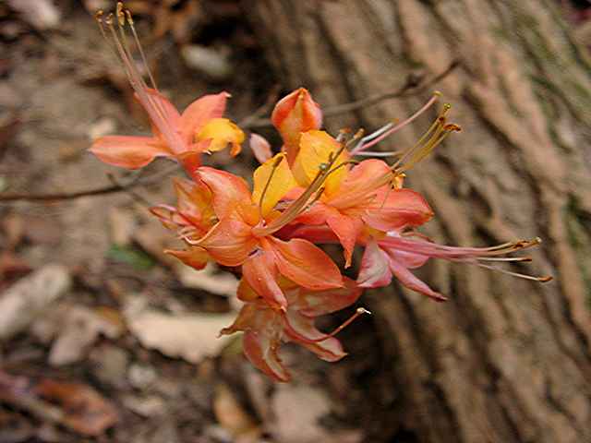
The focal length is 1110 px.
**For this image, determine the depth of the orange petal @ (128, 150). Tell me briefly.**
From the viewpoint of this photo, the orange petal @ (128, 150) is 15.7 inches away.

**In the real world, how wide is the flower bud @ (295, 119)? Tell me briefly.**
Measured across, the flower bud @ (295, 119) comes to 0.7 inches.

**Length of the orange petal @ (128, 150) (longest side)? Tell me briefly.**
A ruler laid along the orange petal @ (128, 150) would read about 1.2 inches.

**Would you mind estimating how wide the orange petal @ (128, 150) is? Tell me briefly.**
For the orange petal @ (128, 150), the width is 0.4 inches.

